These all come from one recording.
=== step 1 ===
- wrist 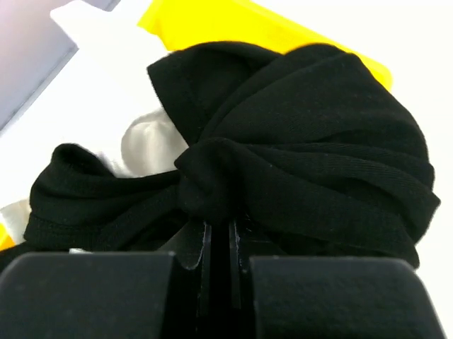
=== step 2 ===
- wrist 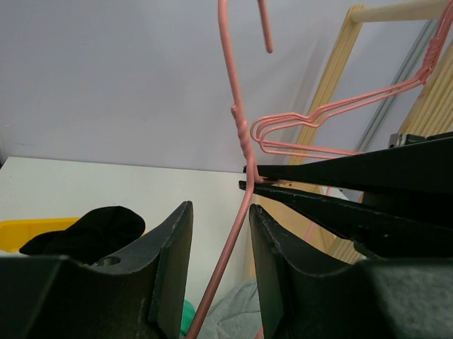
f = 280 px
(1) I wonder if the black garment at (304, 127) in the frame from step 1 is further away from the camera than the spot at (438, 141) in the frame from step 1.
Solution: nope
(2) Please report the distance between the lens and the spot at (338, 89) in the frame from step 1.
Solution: 12.5 centimetres
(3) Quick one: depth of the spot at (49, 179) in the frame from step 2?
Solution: 69.0 centimetres
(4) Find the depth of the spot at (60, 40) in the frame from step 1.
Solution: 33.1 centimetres
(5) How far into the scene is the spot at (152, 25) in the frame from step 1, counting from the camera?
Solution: 27.2 centimetres
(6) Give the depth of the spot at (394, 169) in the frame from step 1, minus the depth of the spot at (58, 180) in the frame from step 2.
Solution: -59.1 centimetres
